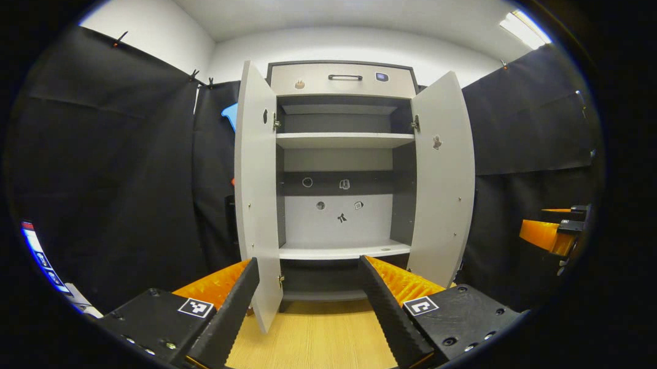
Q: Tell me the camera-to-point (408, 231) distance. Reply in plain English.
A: The camera sees point (408, 231) at a depth of 63.5 cm.
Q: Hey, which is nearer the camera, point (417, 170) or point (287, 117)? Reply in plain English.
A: Depth-wise, of point (417, 170) and point (287, 117), the nearer is point (417, 170).
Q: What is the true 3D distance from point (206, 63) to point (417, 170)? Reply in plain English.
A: Point (206, 63) and point (417, 170) are 202.7 cm apart.
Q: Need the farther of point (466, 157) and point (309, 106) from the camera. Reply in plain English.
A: Between point (466, 157) and point (309, 106), the object deeper in the scene is point (309, 106).
